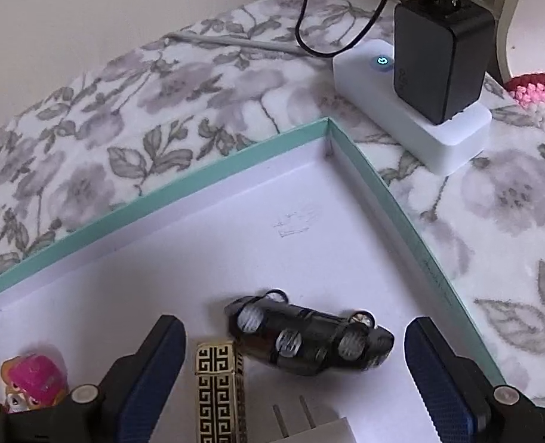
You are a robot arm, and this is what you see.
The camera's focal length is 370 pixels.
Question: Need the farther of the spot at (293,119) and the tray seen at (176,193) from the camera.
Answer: The spot at (293,119), it's more distant.

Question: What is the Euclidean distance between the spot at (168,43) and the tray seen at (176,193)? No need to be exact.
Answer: Roughly 25 centimeters in a straight line.

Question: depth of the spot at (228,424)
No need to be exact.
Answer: About 14 centimeters from the camera.

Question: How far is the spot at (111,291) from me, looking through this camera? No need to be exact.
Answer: About 21 centimeters.

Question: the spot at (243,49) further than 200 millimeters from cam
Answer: yes

